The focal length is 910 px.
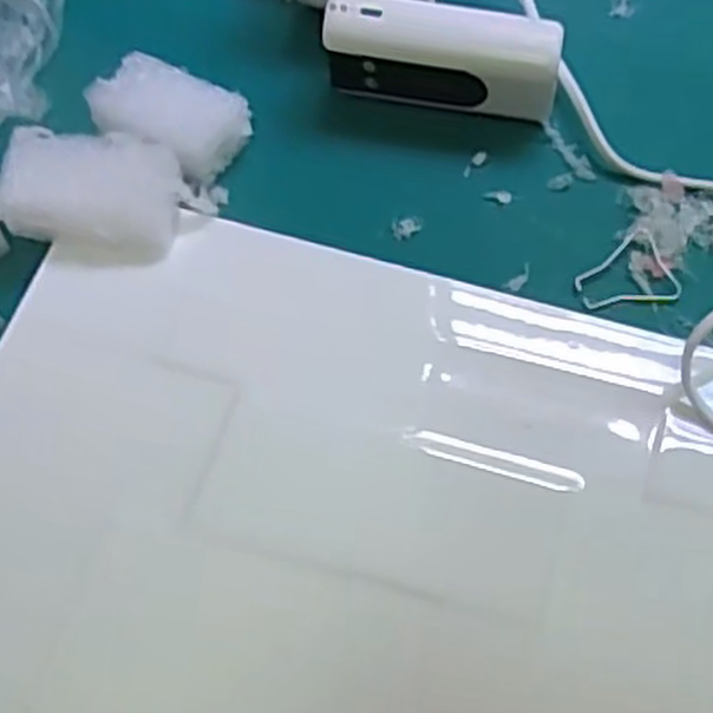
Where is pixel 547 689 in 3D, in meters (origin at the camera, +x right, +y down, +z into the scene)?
(0.063, 0.111, 0.284)

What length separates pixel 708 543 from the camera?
0.302m

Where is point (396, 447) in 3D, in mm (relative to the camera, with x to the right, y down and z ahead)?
(15, 34, 330)

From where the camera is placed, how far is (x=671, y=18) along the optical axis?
1.450ft

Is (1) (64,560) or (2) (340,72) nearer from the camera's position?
(1) (64,560)

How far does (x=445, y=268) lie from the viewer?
14.83 inches

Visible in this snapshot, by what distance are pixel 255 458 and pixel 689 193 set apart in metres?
0.213

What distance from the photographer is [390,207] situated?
395 millimetres

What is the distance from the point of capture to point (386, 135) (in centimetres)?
41.4

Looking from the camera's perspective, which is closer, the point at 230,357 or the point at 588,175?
the point at 230,357

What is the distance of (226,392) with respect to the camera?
34.6 centimetres

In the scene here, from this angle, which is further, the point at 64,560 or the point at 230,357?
the point at 230,357

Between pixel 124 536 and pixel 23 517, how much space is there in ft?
0.117

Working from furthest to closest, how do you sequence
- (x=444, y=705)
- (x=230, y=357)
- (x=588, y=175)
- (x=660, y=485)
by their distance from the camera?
(x=588, y=175), (x=230, y=357), (x=660, y=485), (x=444, y=705)

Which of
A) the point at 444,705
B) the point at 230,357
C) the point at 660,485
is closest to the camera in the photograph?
the point at 444,705

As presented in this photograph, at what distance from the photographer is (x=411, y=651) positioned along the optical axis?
0.955 feet

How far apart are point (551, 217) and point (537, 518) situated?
138mm

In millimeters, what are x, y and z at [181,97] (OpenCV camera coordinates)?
(-67, -101, 401)

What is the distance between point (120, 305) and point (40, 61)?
133 millimetres

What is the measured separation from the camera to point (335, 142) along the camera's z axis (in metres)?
0.414

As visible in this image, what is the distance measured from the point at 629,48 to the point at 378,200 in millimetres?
143

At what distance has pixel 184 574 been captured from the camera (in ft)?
1.020

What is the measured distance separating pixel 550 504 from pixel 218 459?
12.0 cm
